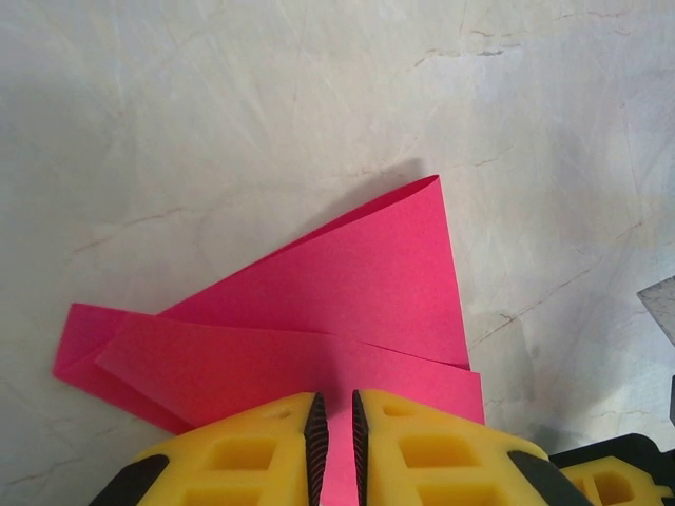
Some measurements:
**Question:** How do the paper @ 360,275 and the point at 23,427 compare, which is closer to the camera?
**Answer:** point at 23,427

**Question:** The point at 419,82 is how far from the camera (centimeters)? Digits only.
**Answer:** 9.3

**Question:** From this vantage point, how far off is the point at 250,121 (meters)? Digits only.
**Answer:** 0.073

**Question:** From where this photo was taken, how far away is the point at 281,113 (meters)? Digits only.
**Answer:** 0.076

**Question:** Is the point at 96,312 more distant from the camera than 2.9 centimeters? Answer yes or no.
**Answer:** Yes.

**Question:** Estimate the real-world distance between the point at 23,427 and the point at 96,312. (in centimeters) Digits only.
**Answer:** 2.0

